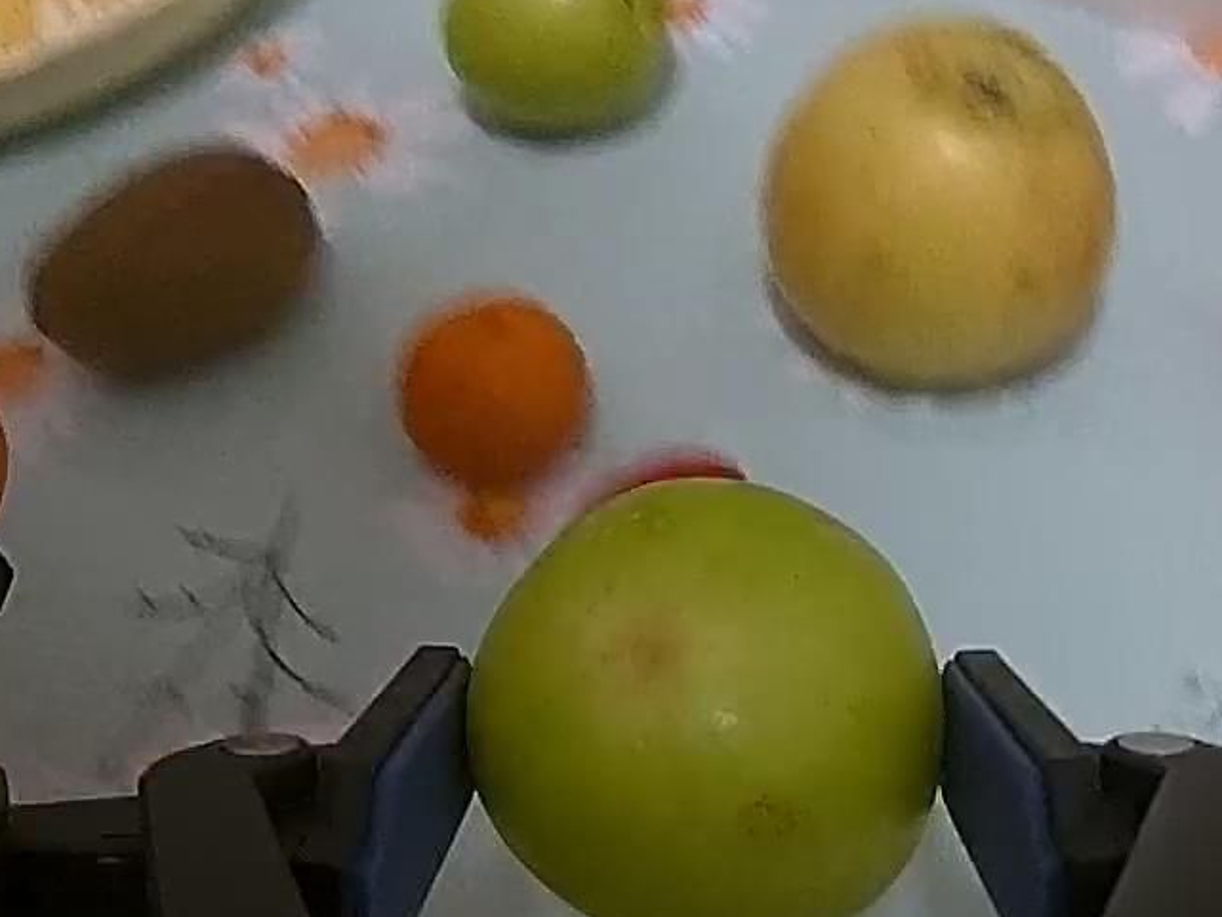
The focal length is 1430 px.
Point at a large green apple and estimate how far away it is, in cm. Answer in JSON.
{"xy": [708, 710], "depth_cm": 11.5}
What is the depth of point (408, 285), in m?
0.32
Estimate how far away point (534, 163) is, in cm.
34.5
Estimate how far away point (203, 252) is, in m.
0.28
